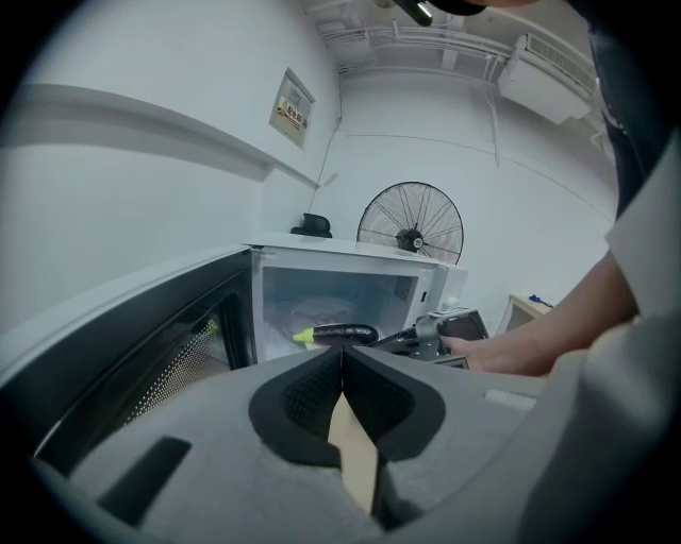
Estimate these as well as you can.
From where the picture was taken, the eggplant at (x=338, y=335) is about 30 centimeters away.
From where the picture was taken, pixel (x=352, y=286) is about 58 centimeters away.
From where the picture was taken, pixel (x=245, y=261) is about 18 centimeters away.
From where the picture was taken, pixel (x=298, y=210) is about 144 centimeters away.
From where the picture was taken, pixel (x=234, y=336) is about 17 centimeters away.
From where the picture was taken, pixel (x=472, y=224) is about 132 centimeters away.
